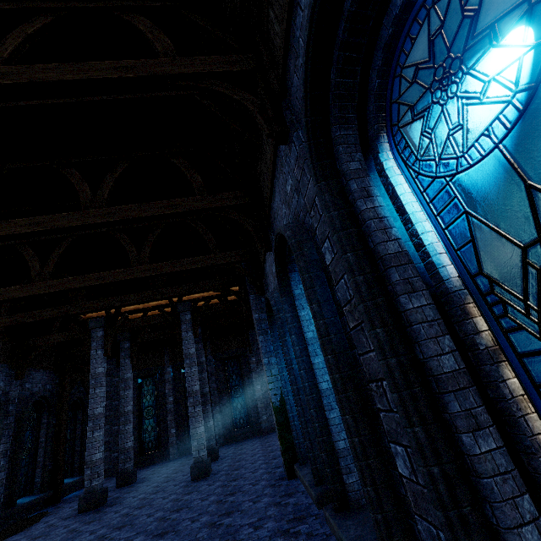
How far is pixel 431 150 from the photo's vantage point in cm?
193

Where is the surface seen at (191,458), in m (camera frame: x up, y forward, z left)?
(-10.94, 15.73, 4.60)

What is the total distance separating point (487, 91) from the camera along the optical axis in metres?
1.49

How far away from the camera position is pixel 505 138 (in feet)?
4.72

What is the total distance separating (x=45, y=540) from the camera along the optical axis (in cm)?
777

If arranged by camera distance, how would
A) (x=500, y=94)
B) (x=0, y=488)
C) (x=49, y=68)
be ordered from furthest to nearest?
(x=0, y=488) > (x=49, y=68) > (x=500, y=94)

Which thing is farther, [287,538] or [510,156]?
[287,538]

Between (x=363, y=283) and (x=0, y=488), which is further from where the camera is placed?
(x=0, y=488)

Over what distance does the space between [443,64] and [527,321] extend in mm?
1639

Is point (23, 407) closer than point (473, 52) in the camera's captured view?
No

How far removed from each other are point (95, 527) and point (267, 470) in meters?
5.21

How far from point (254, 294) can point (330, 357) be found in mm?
7173

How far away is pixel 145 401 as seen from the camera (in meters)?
18.8

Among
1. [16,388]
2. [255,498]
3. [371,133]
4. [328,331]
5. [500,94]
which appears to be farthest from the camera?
[16,388]

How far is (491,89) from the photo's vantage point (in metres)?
1.47

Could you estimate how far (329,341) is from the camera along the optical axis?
304 cm

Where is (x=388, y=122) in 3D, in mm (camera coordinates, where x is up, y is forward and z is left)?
(1265, 2320, -1012)

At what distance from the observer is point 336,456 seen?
4000 mm

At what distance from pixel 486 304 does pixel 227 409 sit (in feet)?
65.3

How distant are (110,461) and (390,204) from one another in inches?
870

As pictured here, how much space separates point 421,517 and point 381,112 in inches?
128

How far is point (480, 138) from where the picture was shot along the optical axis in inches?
61.8

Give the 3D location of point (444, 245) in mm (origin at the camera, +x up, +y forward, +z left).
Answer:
(181, 1962, -1260)
